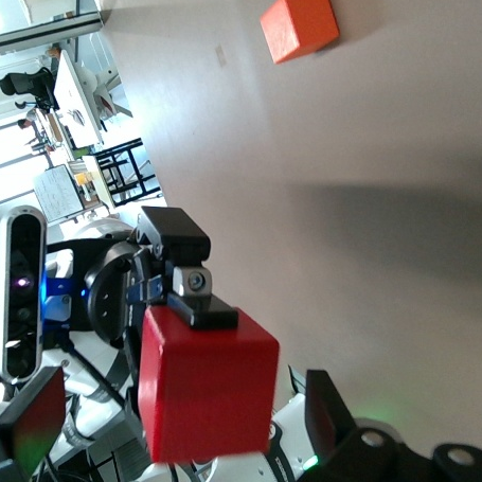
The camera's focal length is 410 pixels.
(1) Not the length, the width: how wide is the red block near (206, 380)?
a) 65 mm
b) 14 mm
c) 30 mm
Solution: a
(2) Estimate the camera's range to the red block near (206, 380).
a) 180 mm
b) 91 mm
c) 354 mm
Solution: a
